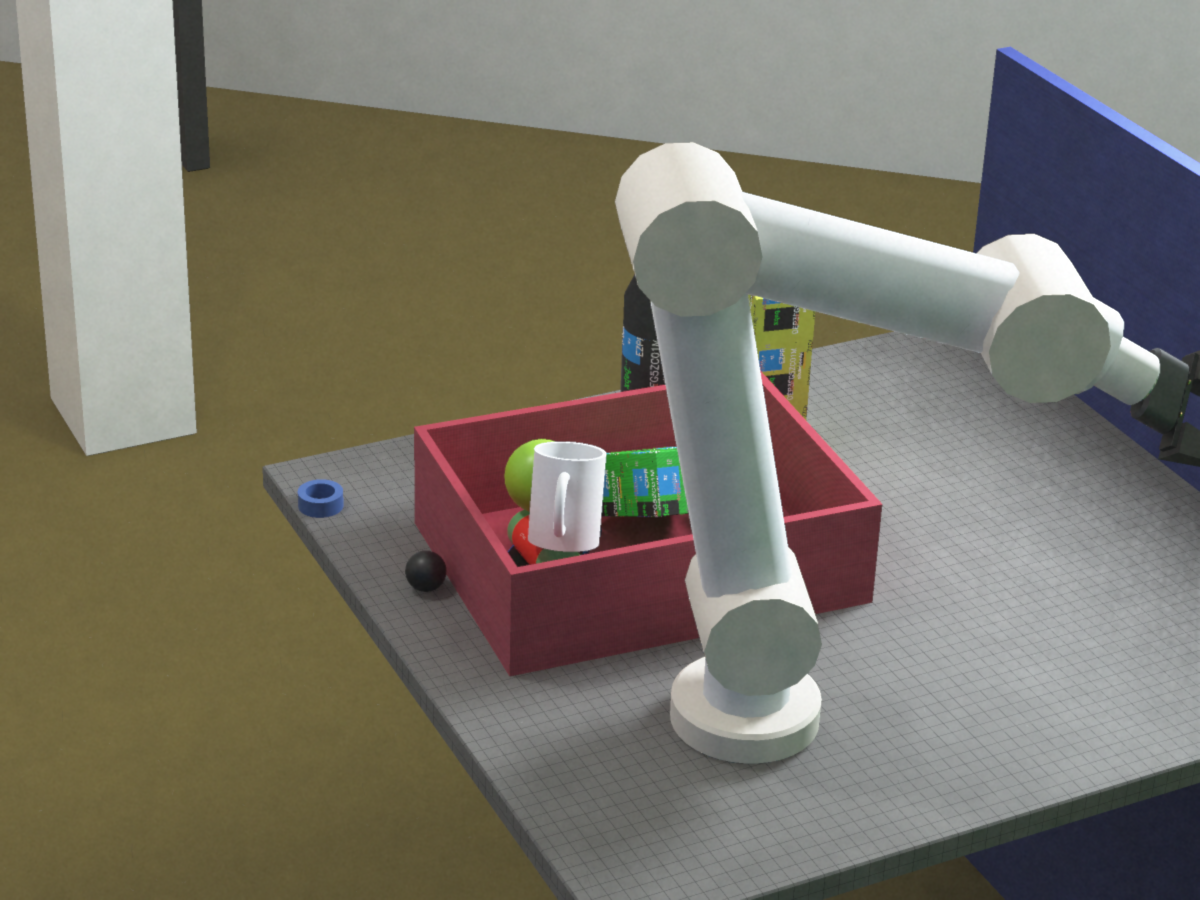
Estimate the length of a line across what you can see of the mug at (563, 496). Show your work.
Physical span ≈ 7.0 cm
Endpoints: (531, 494), (601, 499)
Span in pixels = √((601 − 531)² + (499 − 494)²) = 70 px
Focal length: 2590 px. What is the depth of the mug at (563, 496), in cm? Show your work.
Distance from the camera = focal length × physical span / span in pixels = 2590 × 7.0 / 70 = 259.0 cm
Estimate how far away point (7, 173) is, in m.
5.361
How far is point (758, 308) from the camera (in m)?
2.825
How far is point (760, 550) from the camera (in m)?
2.354
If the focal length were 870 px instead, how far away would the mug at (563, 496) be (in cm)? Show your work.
Distance from the camera = focal length × physical span / span in pixels = 870 × 7.0 / 70 = 87.0 cm
